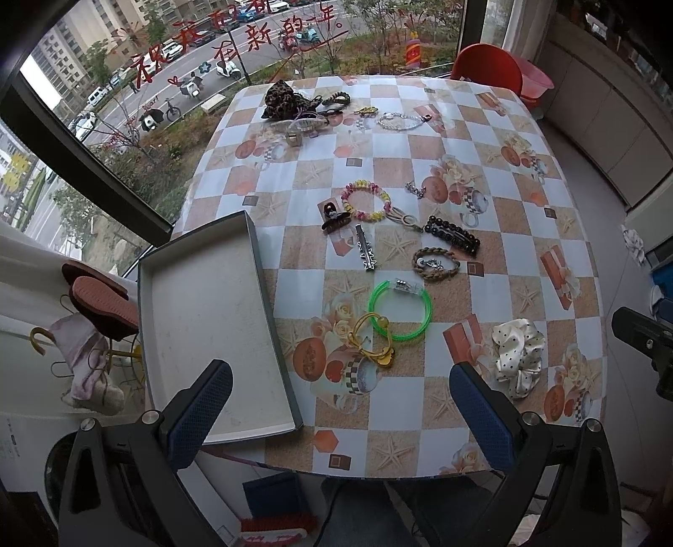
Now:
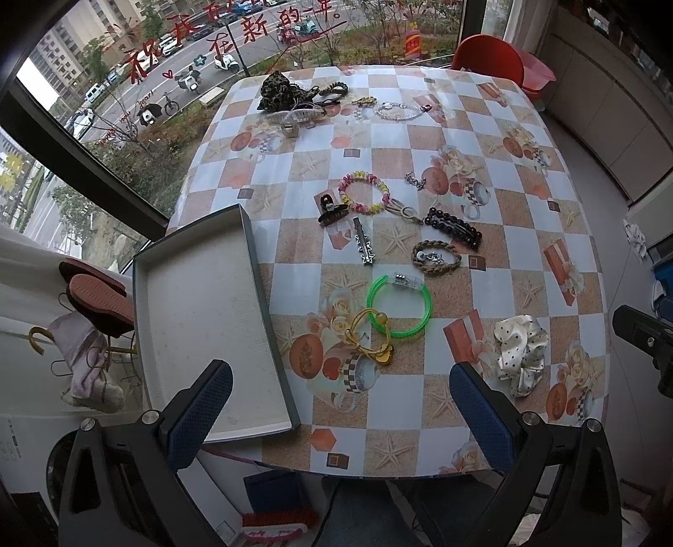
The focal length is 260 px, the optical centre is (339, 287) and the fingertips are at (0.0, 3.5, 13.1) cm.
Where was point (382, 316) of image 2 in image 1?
[384, 320]
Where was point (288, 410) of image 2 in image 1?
[291, 412]
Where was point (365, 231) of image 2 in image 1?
[367, 238]
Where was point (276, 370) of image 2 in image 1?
[280, 372]
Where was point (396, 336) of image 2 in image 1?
[398, 339]
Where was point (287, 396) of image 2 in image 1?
[291, 398]
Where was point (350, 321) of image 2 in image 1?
[352, 325]
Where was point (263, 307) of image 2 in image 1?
[267, 311]
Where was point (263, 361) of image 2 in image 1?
[267, 364]
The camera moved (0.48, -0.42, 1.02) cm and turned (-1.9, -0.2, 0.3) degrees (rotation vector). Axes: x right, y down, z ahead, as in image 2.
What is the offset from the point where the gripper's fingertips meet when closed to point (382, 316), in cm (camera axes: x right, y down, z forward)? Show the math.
Same point in image 1: (384, 320)
Lens distortion: small
With the camera's turn undone = (384, 320) rotated by (1.9, 0.2, -0.3) degrees = (385, 311)
Parallax in y = 311 − 316 = -5 px, too small to triangulate
Depth by eye ≈ 28.4 cm
Right of the camera = (x − centre x) × depth / focal length = (382 − 339) × 28.4 / 260 = 4.7 cm
Down from the camera = (y − centre y) × depth / focal length = (316 − 287) × 28.4 / 260 = 3.2 cm
Offset = (right, down, depth) − fingertips = (4.7, 3.2, 28.4) − (0.0, 3.5, 13.1) = (4.7, -0.3, 15.3) cm
Is that point where the fingertips would close? no
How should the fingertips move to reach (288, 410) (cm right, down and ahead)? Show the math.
Same point in image 1: (291, 412)
Lens distortion: small
With the camera's turn undone = (291, 412) rotated by (1.9, 0.2, -0.3) degrees = (293, 402)
Parallax in y = 402 − 410 = -8 px, too small to triangulate
Depth by eye ≈ 25.4 cm
Right of the camera ≈ -5.5 cm
Down from the camera ≈ 13.3 cm
Offset = (right, down, depth) − fingertips = (-5.5, 13.3, 25.4) − (0.0, 3.5, 13.1) = (-5.5, 9.8, 12.3) cm
Is that point where the fingertips would close? no
